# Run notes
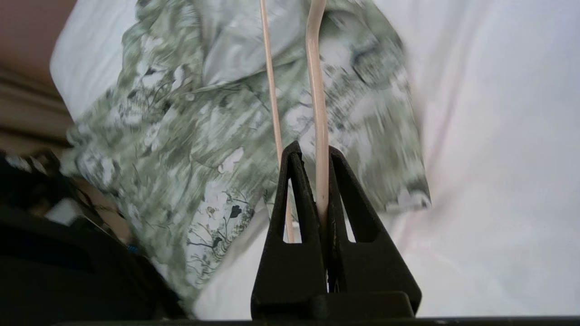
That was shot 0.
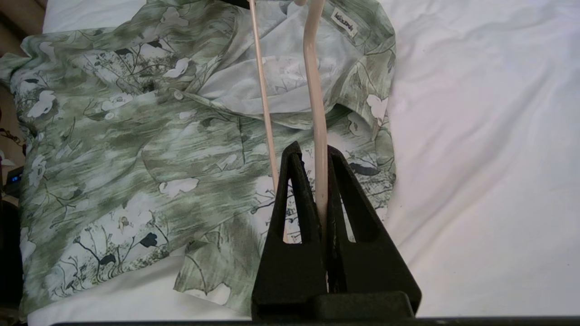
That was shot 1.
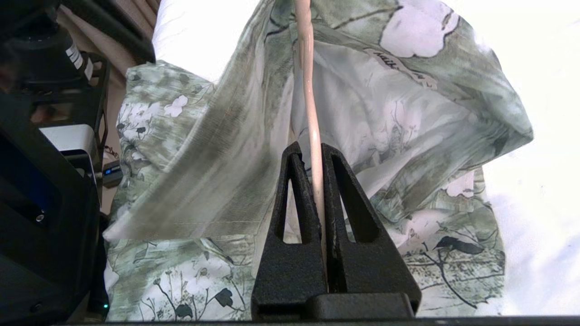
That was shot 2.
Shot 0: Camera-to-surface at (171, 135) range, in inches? 16.9 inches
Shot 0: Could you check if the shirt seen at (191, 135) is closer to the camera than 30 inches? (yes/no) yes
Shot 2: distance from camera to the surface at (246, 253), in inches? 11.4 inches
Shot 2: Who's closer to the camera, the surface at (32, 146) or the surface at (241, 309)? the surface at (241, 309)
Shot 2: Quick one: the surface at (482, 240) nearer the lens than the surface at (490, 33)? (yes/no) yes
